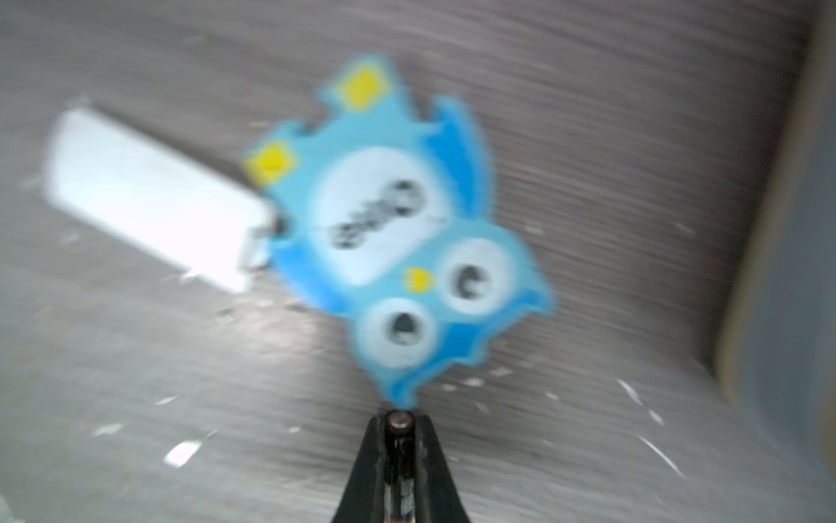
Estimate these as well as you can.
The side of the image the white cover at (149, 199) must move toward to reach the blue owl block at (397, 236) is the right.
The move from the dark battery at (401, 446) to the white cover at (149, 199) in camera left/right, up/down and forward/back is 6.9 centimeters left, 6.7 centimeters up and 0.6 centimeters back.
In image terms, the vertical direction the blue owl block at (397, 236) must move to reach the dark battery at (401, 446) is down.
